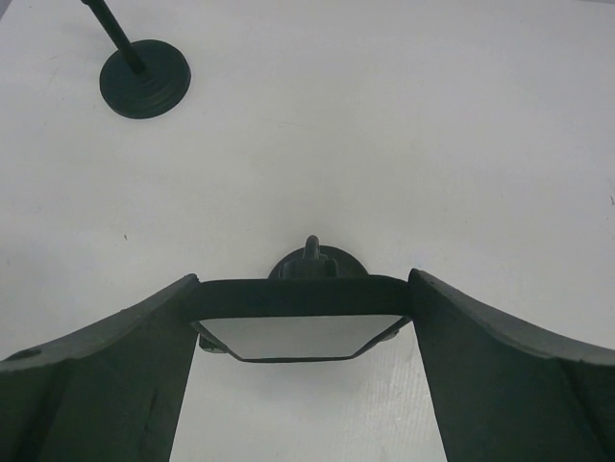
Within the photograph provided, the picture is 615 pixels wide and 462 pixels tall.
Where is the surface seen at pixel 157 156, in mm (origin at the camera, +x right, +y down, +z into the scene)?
(-179, -94, 441)

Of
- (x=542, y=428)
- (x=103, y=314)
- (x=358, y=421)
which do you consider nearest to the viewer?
(x=542, y=428)

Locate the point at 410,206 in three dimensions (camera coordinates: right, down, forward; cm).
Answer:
(11.1, -3.2, 40.9)

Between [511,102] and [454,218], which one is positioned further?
[511,102]

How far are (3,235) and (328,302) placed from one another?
46.1 cm

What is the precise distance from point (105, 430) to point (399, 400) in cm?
31.8

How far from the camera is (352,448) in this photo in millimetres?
337

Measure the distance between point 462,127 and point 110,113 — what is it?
42.9 cm

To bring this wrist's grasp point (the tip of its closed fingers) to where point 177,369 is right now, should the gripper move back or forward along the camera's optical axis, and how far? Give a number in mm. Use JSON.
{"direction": "back", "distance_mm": 29}

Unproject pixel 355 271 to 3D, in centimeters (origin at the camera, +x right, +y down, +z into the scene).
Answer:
(4.7, 3.6, 37.8)

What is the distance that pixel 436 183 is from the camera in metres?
0.417

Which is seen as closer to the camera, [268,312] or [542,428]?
[542,428]

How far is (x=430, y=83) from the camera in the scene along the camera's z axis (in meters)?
0.460

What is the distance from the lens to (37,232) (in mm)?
416

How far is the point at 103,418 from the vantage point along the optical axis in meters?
0.078

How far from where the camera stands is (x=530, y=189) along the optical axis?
41.0 cm

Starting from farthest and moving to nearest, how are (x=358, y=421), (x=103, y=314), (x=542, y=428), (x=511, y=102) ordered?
(x=511, y=102), (x=103, y=314), (x=358, y=421), (x=542, y=428)

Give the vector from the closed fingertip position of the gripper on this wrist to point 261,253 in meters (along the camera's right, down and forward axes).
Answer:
(-0.048, 0.001, 0.249)

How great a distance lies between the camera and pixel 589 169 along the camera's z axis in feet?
1.363

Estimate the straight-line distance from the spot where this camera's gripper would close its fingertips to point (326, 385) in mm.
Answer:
240

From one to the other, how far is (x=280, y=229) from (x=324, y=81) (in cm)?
20.2

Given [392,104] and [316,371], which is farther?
[392,104]

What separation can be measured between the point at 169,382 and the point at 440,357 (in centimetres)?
8.3

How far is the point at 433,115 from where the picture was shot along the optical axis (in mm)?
445

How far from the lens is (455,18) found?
19.34 inches

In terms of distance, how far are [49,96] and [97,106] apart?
6.9 cm

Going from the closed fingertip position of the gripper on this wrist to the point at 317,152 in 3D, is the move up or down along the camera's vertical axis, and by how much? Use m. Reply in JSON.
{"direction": "up", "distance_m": 0.114}
